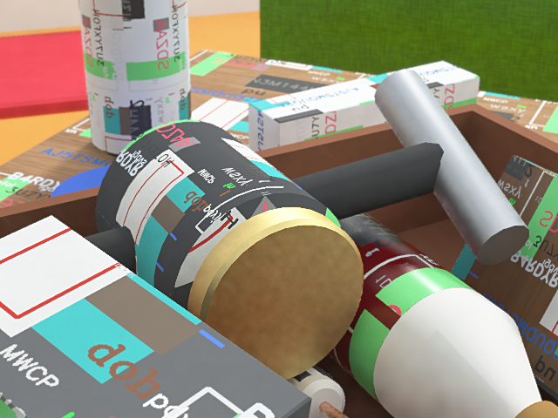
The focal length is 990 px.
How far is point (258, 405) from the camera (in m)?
0.286
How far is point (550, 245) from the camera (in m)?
0.463
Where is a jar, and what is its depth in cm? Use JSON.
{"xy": [234, 243], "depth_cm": 38.6}
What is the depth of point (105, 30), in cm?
67.7
